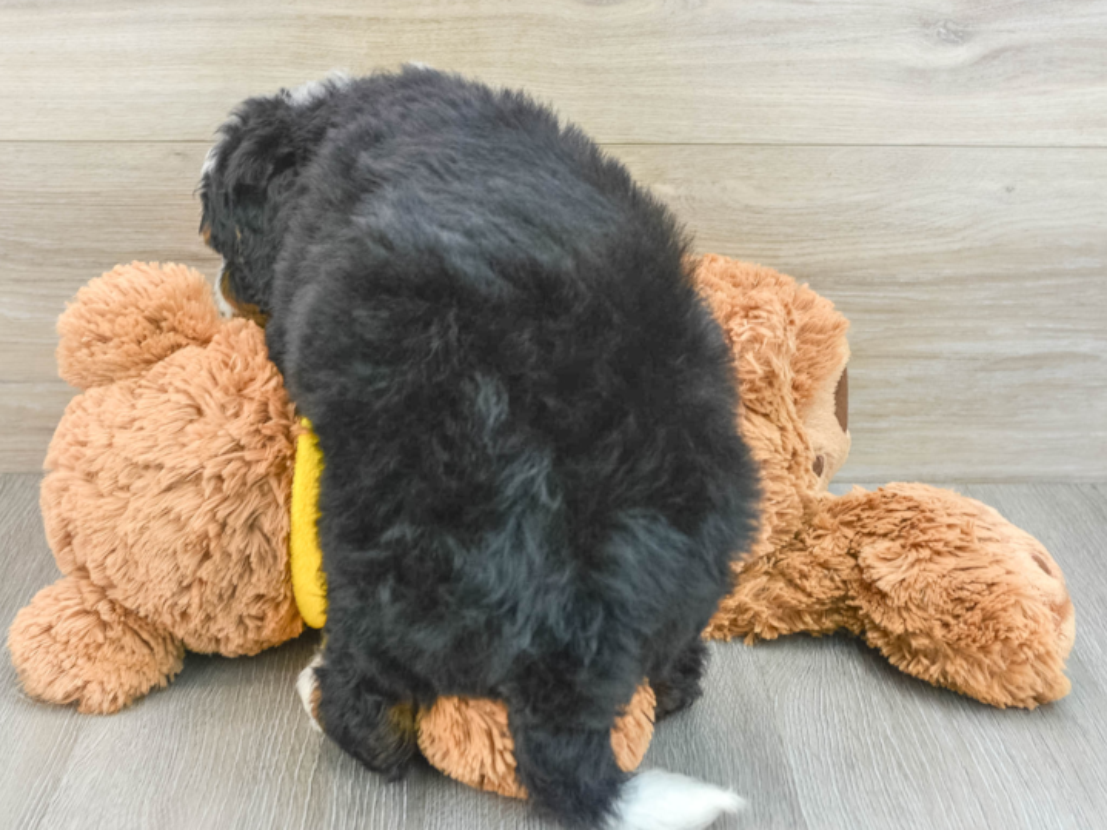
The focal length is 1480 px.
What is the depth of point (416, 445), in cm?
63.8
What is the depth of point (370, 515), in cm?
64.7
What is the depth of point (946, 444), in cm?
100.4
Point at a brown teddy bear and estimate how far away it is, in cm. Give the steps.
Pixel: (233, 471)
Endpoints: (48, 487), (1049, 556)
Span in the image = √((1049 − 48)² + (556 − 487)²) = 1003 px
Real span ≈ 52.0 cm
Distance from the camera = focal length × real span / span in the image = 1480 × 52.0 / 1003 = 76.7 cm
